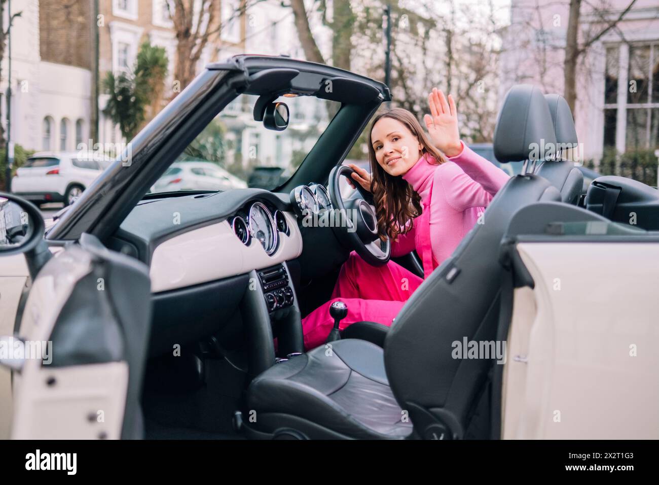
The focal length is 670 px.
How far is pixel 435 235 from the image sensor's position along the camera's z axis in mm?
2686

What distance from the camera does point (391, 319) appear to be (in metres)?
2.85

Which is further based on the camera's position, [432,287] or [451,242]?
[451,242]

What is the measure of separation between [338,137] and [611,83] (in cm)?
1295

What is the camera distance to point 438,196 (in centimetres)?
262

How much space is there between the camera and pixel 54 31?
24.4 metres

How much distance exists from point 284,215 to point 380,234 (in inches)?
18.8

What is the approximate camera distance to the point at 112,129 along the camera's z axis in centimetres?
2816

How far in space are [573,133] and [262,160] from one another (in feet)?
57.3

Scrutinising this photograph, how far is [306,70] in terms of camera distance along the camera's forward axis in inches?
95.7

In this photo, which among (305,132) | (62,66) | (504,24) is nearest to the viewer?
(305,132)

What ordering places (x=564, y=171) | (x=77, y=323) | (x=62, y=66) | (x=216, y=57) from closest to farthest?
(x=77, y=323)
(x=564, y=171)
(x=216, y=57)
(x=62, y=66)

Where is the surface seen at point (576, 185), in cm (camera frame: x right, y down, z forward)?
(97, -22, 264)

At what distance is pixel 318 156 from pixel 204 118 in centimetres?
149

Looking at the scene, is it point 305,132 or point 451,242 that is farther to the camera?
point 305,132

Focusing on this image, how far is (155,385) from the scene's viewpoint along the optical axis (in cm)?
269

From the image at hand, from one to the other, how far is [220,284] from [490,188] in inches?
41.3

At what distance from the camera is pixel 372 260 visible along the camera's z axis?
3078 mm

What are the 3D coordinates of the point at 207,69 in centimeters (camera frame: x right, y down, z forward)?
(-36, -50, 196)

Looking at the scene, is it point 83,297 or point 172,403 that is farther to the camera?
point 172,403

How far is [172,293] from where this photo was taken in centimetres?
222

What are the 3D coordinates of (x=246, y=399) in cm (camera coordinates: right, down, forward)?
(-29, 54, 232)

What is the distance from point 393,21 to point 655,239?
14146mm
